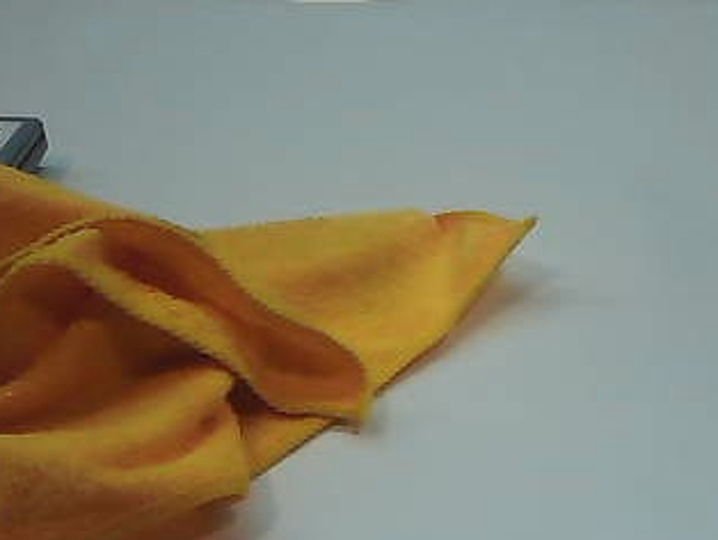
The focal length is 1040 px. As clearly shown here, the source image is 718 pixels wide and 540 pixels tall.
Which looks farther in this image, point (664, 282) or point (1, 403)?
point (664, 282)

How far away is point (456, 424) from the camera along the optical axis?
1.008 feet

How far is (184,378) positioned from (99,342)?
0.081 ft

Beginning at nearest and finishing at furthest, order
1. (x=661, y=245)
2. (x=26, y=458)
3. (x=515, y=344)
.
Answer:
1. (x=26, y=458)
2. (x=515, y=344)
3. (x=661, y=245)

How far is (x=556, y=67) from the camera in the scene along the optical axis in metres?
0.53

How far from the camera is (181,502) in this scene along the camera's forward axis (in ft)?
0.90

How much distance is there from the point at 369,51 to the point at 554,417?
29.4cm

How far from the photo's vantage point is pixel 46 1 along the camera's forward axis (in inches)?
24.36

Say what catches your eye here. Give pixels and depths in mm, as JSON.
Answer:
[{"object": "rag", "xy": [85, 380], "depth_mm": 292}]

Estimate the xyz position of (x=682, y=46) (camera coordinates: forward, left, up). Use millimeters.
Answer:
(547, -171, 118)

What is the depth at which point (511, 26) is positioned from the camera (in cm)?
57.4

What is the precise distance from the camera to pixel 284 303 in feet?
1.11

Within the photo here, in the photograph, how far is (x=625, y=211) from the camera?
40.8 centimetres

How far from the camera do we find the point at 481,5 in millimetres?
603

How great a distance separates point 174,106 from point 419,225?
177mm

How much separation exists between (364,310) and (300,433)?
59mm

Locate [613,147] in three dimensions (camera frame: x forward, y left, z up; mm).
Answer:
(453, -112, 54)

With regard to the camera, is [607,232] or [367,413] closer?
[367,413]
